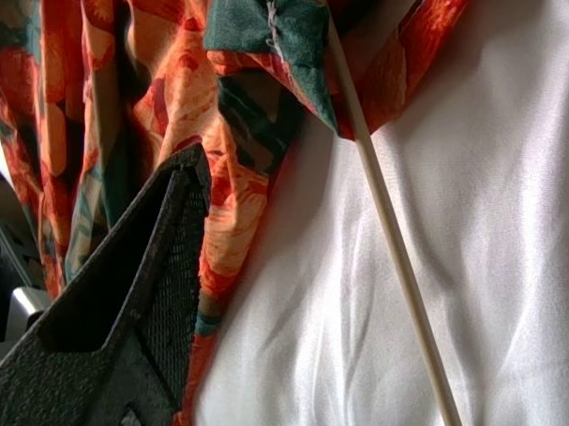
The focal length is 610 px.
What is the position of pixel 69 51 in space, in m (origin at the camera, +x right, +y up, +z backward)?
(-0.120, 0.093, -0.371)

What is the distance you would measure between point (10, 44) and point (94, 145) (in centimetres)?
21.1

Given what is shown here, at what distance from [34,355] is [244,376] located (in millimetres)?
182

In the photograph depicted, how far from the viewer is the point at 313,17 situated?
0.492 feet

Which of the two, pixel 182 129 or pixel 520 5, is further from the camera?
pixel 182 129

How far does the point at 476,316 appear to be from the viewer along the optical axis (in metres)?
0.14

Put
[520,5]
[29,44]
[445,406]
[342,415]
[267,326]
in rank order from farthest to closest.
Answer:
1. [29,44]
2. [267,326]
3. [342,415]
4. [445,406]
5. [520,5]

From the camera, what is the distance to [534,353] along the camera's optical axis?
12.7 cm

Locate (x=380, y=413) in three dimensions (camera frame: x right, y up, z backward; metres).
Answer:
(0.029, -0.060, -0.180)

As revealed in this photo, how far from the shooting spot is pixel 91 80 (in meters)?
0.30

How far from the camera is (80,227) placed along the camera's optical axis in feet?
1.14

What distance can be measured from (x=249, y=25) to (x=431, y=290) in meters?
0.09

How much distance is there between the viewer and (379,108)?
0.15 meters

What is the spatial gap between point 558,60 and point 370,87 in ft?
0.18

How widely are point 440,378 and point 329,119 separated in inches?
2.86

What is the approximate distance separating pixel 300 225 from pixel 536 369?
9.9 cm

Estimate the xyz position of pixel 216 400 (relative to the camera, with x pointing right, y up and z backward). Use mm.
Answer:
(-28, -82, -278)

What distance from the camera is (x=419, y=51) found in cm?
13.8

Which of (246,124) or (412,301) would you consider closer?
(412,301)

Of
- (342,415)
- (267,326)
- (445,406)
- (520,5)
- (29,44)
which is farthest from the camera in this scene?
(29,44)

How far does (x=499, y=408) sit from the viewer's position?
0.455ft

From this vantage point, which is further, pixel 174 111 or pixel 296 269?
pixel 174 111

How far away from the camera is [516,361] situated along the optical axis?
0.13 meters
